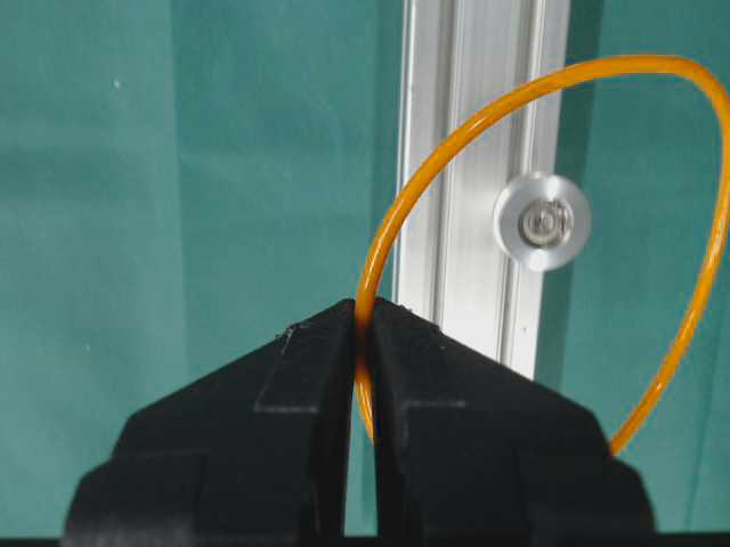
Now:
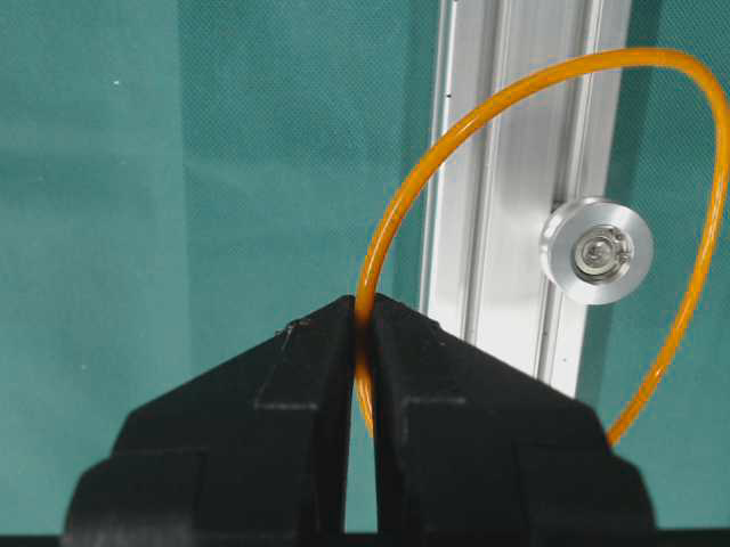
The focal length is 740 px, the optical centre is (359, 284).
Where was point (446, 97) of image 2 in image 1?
[409, 89]
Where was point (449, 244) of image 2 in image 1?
[417, 223]
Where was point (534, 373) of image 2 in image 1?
[498, 341]
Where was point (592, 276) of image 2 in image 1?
[538, 244]
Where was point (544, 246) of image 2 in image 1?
[496, 218]
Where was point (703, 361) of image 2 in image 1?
[657, 333]
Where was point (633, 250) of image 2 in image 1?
[573, 219]
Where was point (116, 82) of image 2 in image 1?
[117, 83]
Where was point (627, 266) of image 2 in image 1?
[569, 233]
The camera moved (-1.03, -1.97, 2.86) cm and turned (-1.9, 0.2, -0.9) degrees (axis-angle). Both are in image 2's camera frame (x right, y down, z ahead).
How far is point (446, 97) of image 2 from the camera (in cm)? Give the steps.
In image 1: (409, 89)
Lens distortion: small
Without the rotation = (409, 89) rotated by (1.9, -0.2, 0.9) degrees = (410, 63)
Parallax in x = 410 - 446 = -36 px
Pixels from centre = 410 - 359 = 51 px
Depth = (focal length * move right - pixels from centre * move ahead) / parallax = (740 * (-1.03) - 51 * 2.86) / (-36) = (-762.2 - 145.86) / (-36) = -908.06 / (-36) = 25.2 cm
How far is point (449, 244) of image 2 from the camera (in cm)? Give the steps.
In image 1: (417, 223)
Lens distortion: small
Without the rotation = (417, 223) rotated by (1.9, -0.2, 0.9) degrees = (416, 199)
Parallax in y = 199 - 244 = -45 px
Pixels from centre = 199 - 284 = -85 px
Depth = (focal length * move down - pixels from centre * move ahead) / parallax = (740 * (-1.97) - (-85) * 2.86) / (-45) = (-1457.8 - (-243.1)) / (-45) = -1214.7 / (-45) = 27.0 cm
